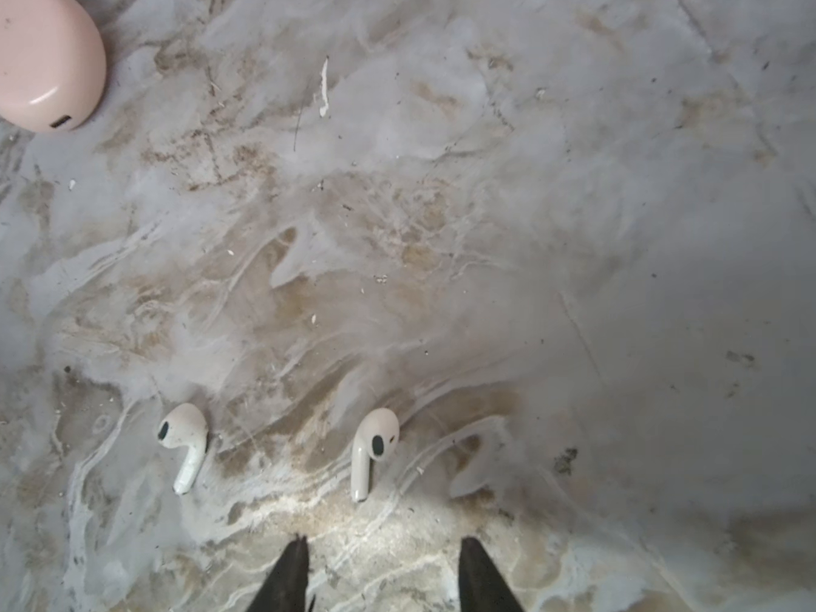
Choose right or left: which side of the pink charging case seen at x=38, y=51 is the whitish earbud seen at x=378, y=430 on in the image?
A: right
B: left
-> A
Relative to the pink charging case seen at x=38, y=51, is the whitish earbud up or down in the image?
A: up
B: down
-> B
